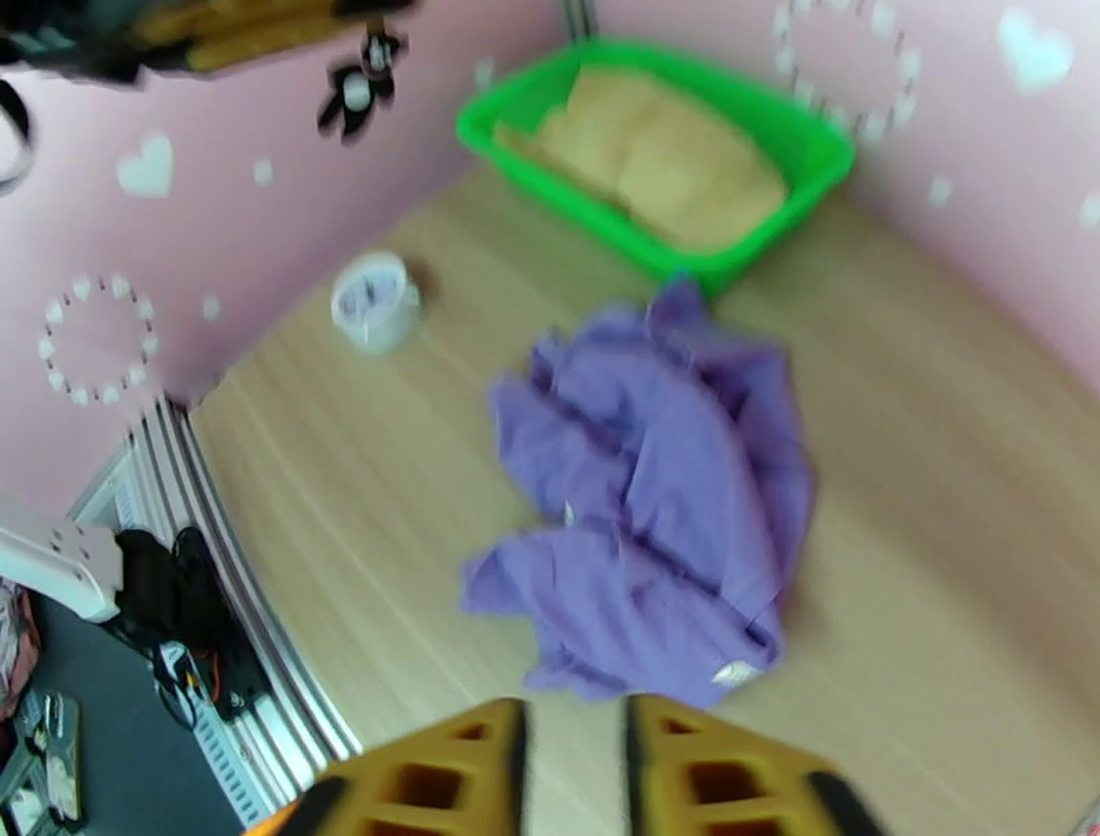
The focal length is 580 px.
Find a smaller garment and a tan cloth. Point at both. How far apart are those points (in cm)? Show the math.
Smaller garment: pixel (651, 428), depth ≈ 39.8 cm
Tan cloth: pixel (640, 143), depth ≈ 54.5 cm
Offset across the image ≈ 29.8 cm
Depth offset = 54.5 − 39.8 = 14.7 cm
Straight-line distance = √(offset across the image² + depth offset²) = √(29.8² + 14.7²) = 33.2 cm
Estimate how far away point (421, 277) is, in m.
0.58
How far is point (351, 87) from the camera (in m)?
0.52
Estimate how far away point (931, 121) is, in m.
0.39
